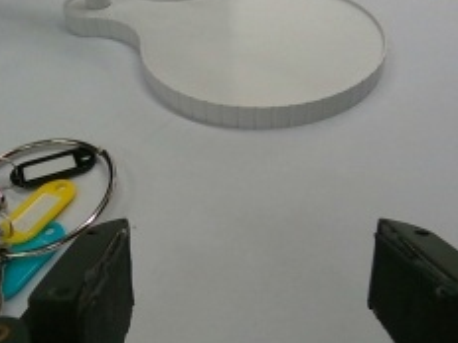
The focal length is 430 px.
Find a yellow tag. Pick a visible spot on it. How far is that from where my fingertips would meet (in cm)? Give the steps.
Where the fingertips would meet: at (248, 249), depth ≈ 11.2 cm
Yellow tag: at (48, 200), depth ≈ 22.7 cm
Forward = object depth - fingertip depth = 22.7 - 11.2 = 11.5 cm
Right of the fingertips ≈ -9.7 cm
Down from the fingertips ≈ -1.9 cm
Straight-line distance = sqrt(forward^2 + right^2 + down^2) = sqrt(11.5^2 + (-9.7)^2 + (-1.9)^2) = 15.2 cm
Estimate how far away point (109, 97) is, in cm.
28.7
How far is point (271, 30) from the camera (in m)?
0.31
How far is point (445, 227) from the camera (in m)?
0.21
